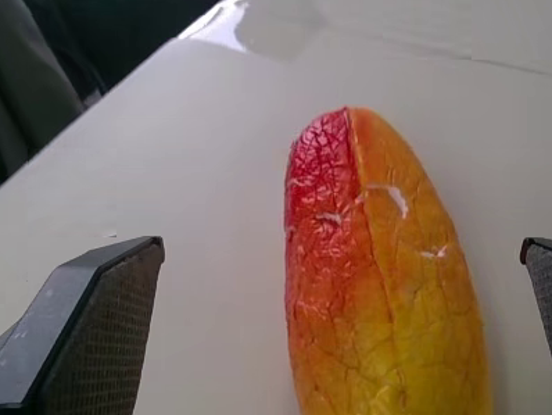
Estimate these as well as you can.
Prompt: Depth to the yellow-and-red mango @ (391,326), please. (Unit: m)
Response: about 0.118 meters

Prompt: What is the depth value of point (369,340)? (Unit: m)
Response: about 0.119 meters

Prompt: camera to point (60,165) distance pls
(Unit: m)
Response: about 0.254 meters

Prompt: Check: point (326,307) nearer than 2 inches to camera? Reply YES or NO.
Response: NO

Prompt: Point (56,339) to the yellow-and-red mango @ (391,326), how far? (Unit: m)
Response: about 0.074 meters

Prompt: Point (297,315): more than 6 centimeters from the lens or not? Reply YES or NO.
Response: YES

